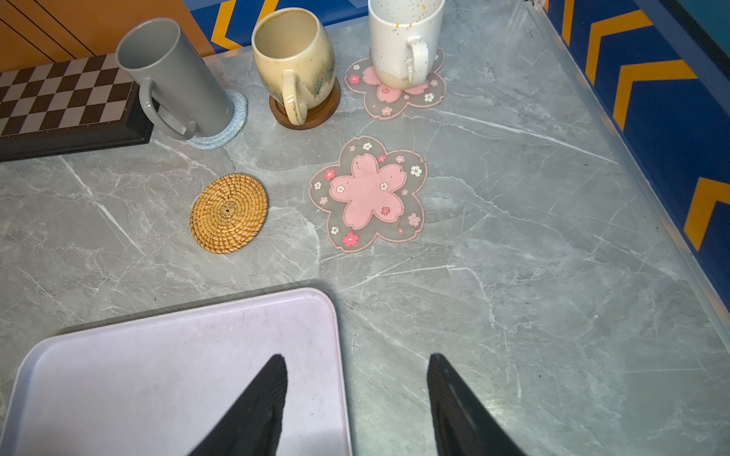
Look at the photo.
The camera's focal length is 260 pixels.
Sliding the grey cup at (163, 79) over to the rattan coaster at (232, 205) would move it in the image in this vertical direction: down.
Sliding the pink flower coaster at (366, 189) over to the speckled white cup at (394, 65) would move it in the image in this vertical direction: up.
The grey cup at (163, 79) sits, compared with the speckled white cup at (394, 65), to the left in the photo.
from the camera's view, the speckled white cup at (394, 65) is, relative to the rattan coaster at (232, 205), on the right.
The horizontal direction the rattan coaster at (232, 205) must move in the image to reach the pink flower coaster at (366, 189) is right.
